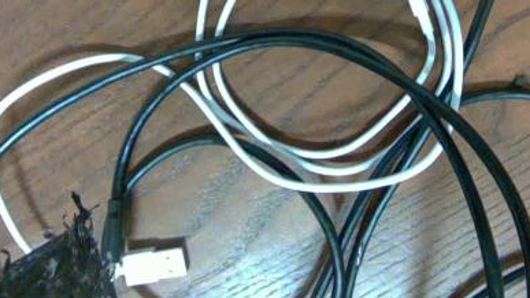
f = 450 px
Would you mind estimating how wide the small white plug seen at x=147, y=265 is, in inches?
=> 0.6 inches
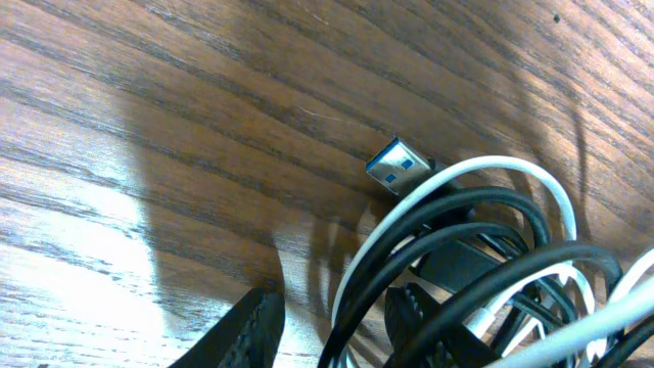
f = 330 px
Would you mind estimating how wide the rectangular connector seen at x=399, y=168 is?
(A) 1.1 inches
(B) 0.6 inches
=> (B) 0.6 inches
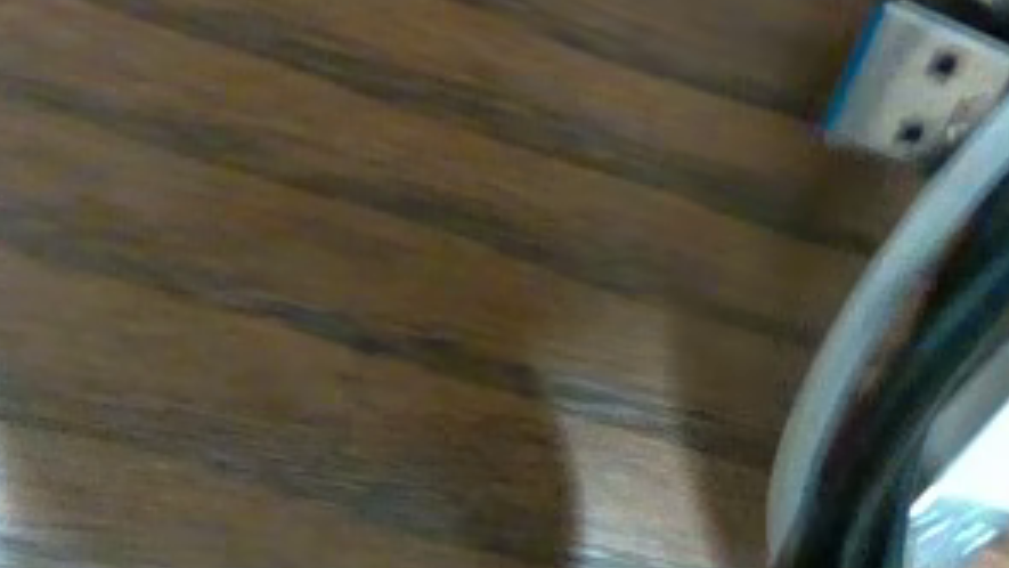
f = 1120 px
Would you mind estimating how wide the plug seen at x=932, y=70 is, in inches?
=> 0.5 inches
